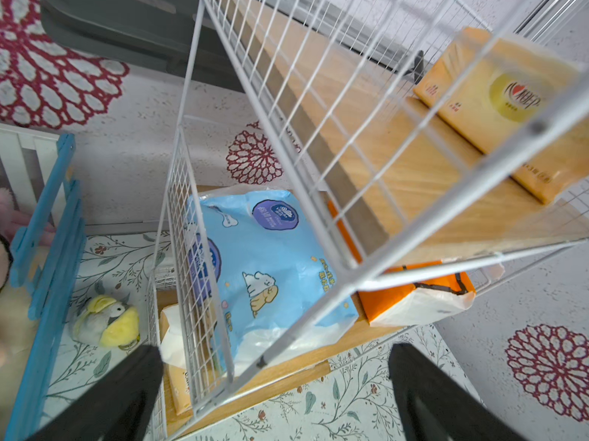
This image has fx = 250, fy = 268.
Prompt: Relative to the cream-yellow pack at (510,85), is a leftward gripper move in the camera view a move away from or toward it?
Response: away from

Prompt: If the cream-yellow pack at (510,85) were pushed toward the left edge of the photo, would it get horizontally farther from the light blue pack at (273,271)?
Response: no

